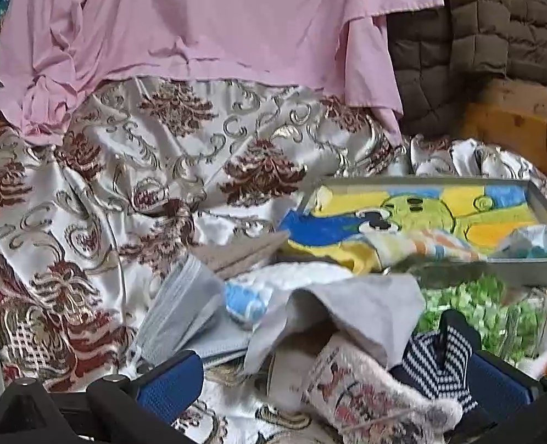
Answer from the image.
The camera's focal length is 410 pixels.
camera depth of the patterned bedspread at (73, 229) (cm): 43.5
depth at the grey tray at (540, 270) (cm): 36.4
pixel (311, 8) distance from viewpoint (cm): 111.4
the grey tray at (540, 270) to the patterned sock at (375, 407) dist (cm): 28.0
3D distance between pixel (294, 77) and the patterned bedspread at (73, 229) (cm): 79.5
